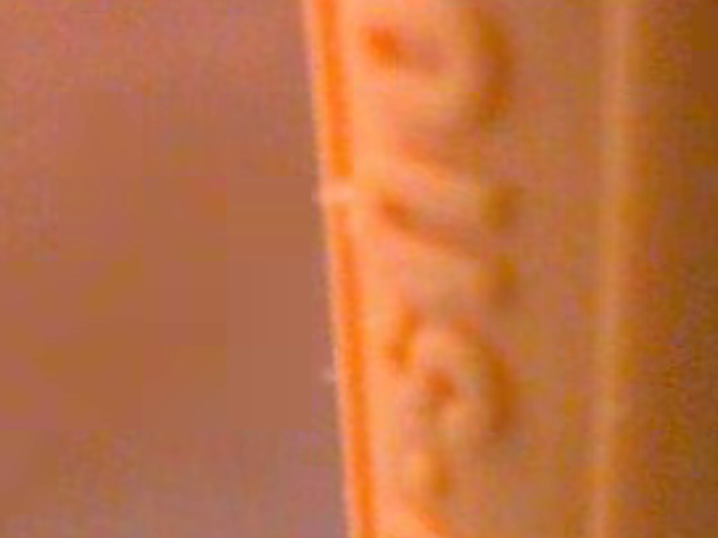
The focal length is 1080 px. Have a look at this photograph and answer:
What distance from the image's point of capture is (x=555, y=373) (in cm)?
5.2

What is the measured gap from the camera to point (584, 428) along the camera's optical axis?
0.052 metres

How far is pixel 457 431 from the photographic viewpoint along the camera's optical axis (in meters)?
0.056

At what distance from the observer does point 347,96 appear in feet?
0.184

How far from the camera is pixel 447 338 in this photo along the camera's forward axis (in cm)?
5.5

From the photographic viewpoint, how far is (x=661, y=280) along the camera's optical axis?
0.048 m

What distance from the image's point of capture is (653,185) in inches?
1.83

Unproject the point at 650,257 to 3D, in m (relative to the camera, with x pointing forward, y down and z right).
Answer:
(0.047, -0.001, 0.013)

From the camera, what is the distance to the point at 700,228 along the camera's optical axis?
46 millimetres

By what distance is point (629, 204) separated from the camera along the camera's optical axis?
1.86 inches
